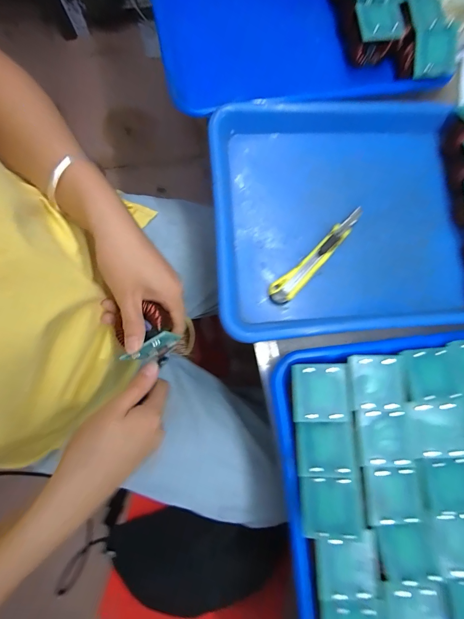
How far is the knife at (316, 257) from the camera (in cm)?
30.6
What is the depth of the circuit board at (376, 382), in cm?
24.9
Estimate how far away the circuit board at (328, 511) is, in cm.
22.9
